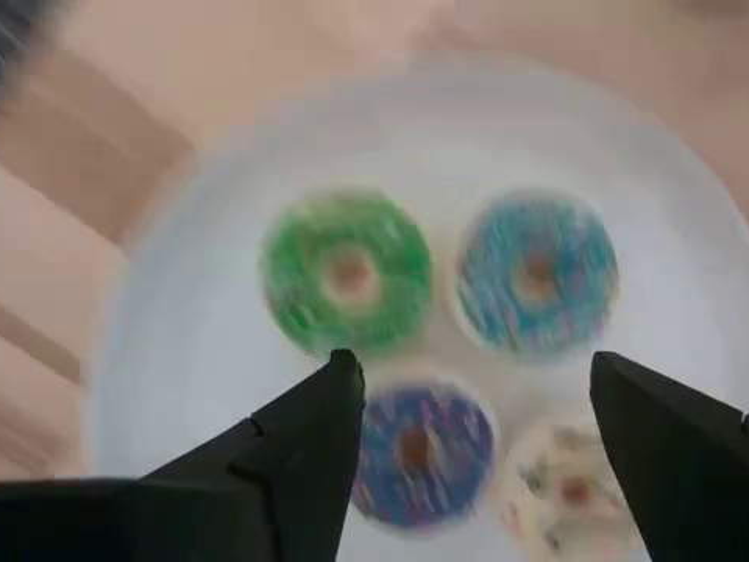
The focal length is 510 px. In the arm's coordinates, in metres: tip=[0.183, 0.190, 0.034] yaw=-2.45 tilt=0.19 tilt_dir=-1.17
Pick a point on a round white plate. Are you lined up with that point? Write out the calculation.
Round white plate: pixel (448, 133)
Spot straight below the gripper: (462, 330)
Error right in the image ≈ -0.005 m
Error up in the image ≈ 0.054 m
Image right, in the arm's axes = (cos(yaw), sin(yaw)) = (cos(-2.45), sin(-2.45)) = (-0.770, -0.638)
Image up, in the arm's axes = (-sin(yaw), cos(yaw)) = (0.638, -0.770)
Move = error right × image right + error up × image up = -0.005 × (-0.770, -0.638) + 0.054 × (0.638, -0.770) = (0.038, -0.038) m
Goal = tip + move = (0.183, 0.190) + (0.038, -0.038) = (0.221, 0.152) m
Distance to move = √(0.038² + (-0.038)²) = 0.054 m
Lined up (within 0.02 m)? 0.054 ≥ 0.02, so no
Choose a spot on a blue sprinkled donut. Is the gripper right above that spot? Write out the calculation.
Blue sprinkled donut: pixel (426, 439)
Spot straight below the gripper: (462, 330)
Error right in the image ≈ -0.011 m
Error up in the image ≈ -0.029 m
Image right, in the arm's axes = (cos(yaw), sin(yaw)) = (cos(-2.45), sin(-2.45)) = (-0.770, -0.638)
Image up, in the arm's axes = (-sin(yaw), cos(yaw)) = (0.638, -0.770)
Move = error right × image right + error up × image up = -0.011 × (-0.770, -0.638) + (-0.029) × (0.638, -0.770) = (-0.010, 0.029) m
Goal = tip + move = (0.183, 0.190) + (-0.010, 0.029) = (0.173, 0.219) m
Distance to move = √((-0.010)² + 0.029²) = 0.031 m
Lined up (within 0.02 m)? 0.031 ≥ 0.02, so no
